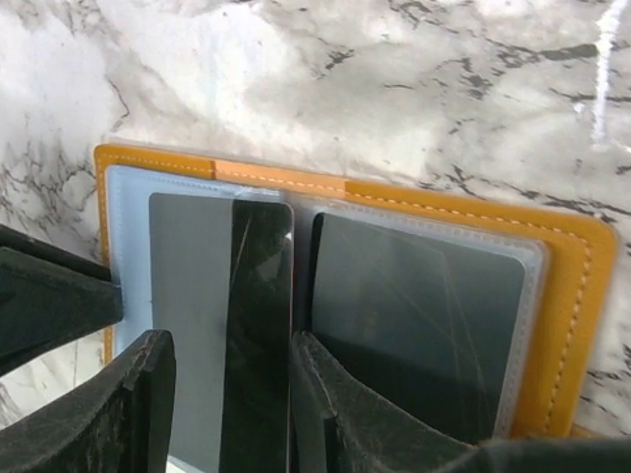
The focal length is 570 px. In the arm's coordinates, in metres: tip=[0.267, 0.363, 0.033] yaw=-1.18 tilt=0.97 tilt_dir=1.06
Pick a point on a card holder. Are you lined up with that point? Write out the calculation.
Card holder: at (576, 238)
Where the gripper would land if lowered straight down: (264, 332)
Gap right in the picture ≈ 0.076 m
Gap up in the picture ≈ 0.032 m
Picture right, in the arm's axes = (cos(yaw), sin(yaw)) = (cos(-1.18), sin(-1.18)) = (0.381, -0.925)
Picture up, in the arm's axes = (-sin(yaw), cos(yaw)) = (0.925, 0.381)
Move = gap right × picture right + gap up × picture up = 0.076 × (0.381, -0.925) + 0.032 × (0.925, 0.381) = (0.059, -0.058) m
Target = tip + move = (0.267, 0.363) + (0.059, -0.058) = (0.326, 0.305) m
Length of the move = √(0.059² + (-0.058)²) = 0.083 m
Lined up (within 0.02 m)? 0.083 ≥ 0.02, so no
